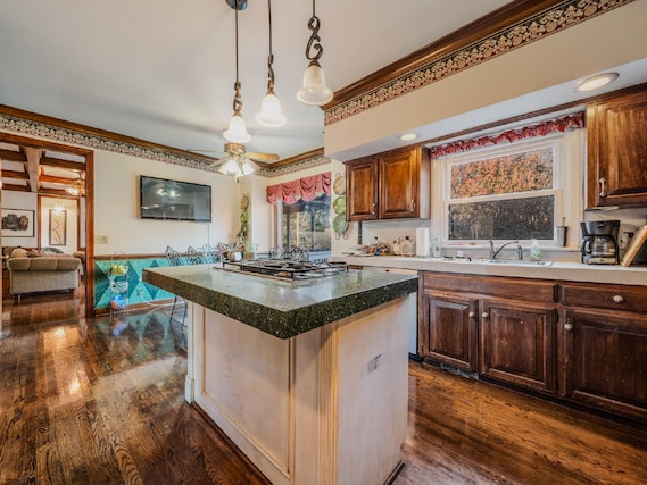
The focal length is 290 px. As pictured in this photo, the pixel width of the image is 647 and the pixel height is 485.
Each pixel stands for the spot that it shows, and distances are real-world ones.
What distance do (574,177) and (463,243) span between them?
0.94 meters

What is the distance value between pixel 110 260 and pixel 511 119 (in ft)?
16.3

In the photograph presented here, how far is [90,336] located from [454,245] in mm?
3944

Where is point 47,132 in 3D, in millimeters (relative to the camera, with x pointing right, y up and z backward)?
(-3422, 1366, -3482)

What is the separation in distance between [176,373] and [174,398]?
38cm

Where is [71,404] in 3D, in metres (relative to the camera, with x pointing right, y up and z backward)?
(-1.63, -1.05, -1.82)

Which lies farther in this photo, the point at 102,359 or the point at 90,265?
the point at 90,265

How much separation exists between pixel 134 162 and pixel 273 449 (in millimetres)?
4436

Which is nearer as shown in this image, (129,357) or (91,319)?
(129,357)

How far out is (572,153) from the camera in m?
2.24

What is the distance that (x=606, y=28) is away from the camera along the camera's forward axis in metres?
1.63

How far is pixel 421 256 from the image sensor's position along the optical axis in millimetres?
2906

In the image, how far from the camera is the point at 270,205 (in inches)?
218

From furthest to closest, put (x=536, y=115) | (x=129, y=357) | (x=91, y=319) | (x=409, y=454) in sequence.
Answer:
(x=91, y=319) → (x=129, y=357) → (x=536, y=115) → (x=409, y=454)

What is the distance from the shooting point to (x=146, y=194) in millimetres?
4253

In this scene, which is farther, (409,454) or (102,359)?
(102,359)

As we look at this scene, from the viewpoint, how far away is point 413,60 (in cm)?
235

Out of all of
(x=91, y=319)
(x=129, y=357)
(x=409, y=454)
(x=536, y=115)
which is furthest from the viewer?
(x=91, y=319)

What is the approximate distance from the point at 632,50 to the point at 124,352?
4189 mm

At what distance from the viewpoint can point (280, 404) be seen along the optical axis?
4.02 ft

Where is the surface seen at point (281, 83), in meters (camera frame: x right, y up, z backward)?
(-0.39, 1.48, -2.67)

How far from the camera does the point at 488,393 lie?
6.65ft

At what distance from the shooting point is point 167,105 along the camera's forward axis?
306 cm
